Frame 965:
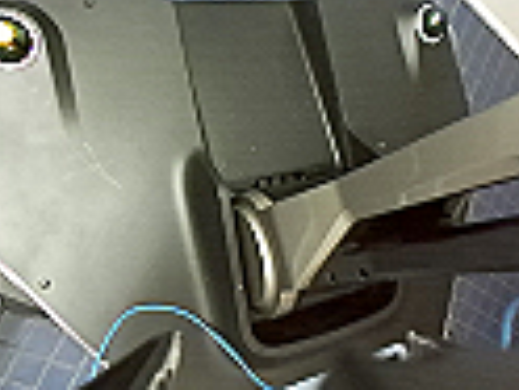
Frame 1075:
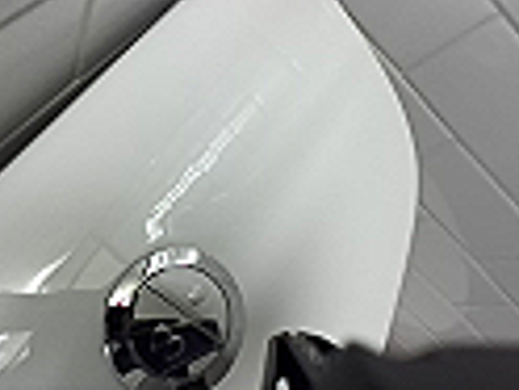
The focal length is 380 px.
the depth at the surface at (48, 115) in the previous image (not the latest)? About 13.7 in.
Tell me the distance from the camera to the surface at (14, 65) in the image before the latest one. About 13.1 in.
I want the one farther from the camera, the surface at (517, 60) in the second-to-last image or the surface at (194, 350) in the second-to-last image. The surface at (517, 60) in the second-to-last image.
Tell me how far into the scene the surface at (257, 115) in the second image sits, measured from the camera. About 8.2 in.
